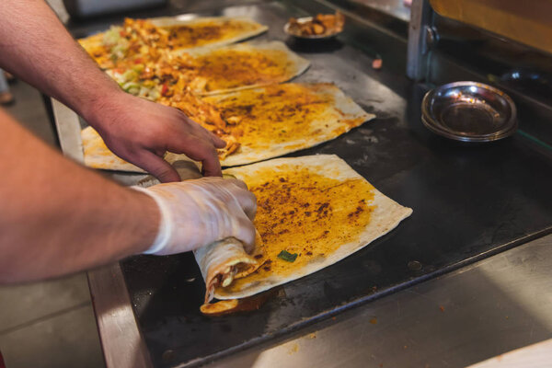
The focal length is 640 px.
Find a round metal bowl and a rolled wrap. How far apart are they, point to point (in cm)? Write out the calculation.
Round metal bowl: at (469, 112), depth ≈ 91.7 cm
Rolled wrap: at (216, 253), depth ≈ 67.7 cm
Difference in the image plane ≈ 38.3 cm
Depth difference = 91.7 − 67.7 = 24.0 cm
Distance = √(difference in the image plane² + depth difference²) = √(38.3² + 24.0²) = 45.2 cm
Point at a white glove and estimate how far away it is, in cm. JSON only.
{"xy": [201, 213], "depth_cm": 64.9}
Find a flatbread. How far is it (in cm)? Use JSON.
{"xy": [256, 124], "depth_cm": 98.7}
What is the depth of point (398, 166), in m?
0.87
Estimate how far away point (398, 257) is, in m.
0.72
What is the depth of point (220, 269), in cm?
66.4
